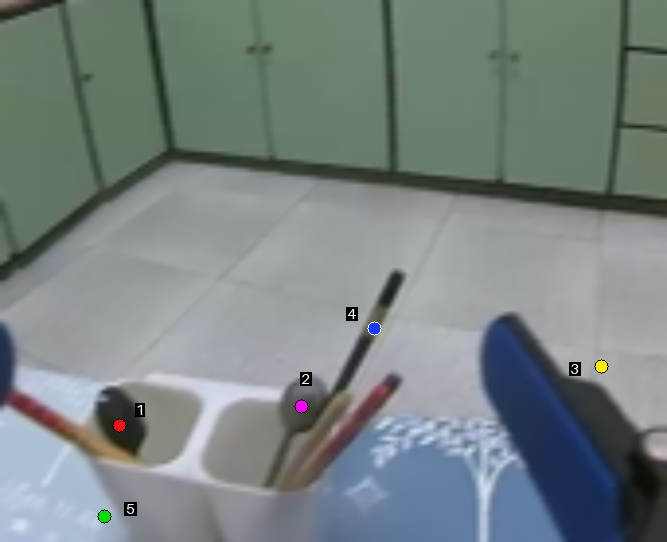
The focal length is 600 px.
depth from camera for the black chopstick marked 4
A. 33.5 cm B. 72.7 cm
A
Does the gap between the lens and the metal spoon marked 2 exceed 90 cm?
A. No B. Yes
A
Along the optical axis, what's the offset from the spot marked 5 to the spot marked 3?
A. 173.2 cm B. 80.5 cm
B
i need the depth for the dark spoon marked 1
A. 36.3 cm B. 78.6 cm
A
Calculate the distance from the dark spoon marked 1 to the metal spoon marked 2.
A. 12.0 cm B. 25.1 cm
A
